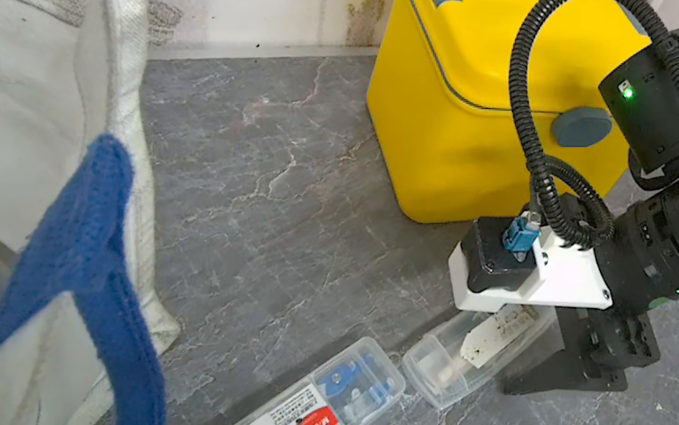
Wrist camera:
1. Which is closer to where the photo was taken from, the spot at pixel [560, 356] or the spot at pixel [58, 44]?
The spot at pixel [58, 44]
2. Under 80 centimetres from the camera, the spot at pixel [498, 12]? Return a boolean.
True
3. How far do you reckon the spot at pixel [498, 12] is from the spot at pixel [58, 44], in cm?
27.0 centimetres
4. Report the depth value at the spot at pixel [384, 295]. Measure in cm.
41.3 centimetres
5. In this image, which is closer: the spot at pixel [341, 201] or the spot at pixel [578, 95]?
The spot at pixel [578, 95]
